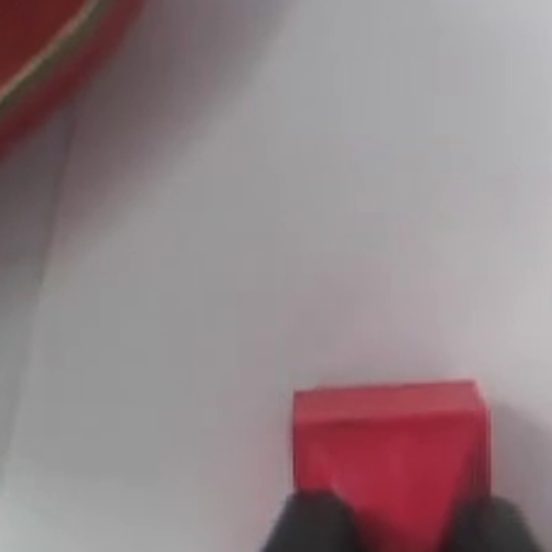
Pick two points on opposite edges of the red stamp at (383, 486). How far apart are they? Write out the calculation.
Actual span ≈ 1.9 cm
Edges: (296, 486), (487, 486)
Span in the image = 487 - 296 = 191 px
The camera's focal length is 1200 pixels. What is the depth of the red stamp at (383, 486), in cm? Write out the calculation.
Distance from the camera = focal length · actual span / span in the image = 1200 · 1.9 / 191 = 11.9 cm
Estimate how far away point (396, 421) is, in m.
0.12
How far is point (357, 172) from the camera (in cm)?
15.0
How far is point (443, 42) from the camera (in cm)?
15.0
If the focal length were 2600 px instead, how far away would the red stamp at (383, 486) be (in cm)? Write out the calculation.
Distance from the camera = focal length · actual span / span in the image = 2600 · 1.9 / 191 = 25.9 cm
